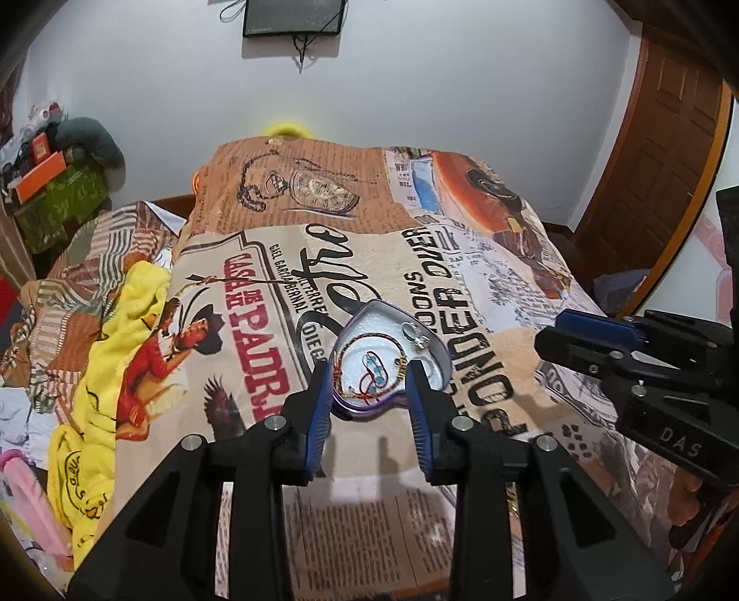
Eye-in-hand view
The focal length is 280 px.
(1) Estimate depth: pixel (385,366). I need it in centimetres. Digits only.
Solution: 22.6
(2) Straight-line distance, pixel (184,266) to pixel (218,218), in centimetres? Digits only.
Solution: 10.3
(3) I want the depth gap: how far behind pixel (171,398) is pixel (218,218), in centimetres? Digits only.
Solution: 18.3
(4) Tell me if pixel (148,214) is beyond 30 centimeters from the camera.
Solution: yes
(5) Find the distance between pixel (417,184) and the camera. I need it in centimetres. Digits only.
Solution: 63.3
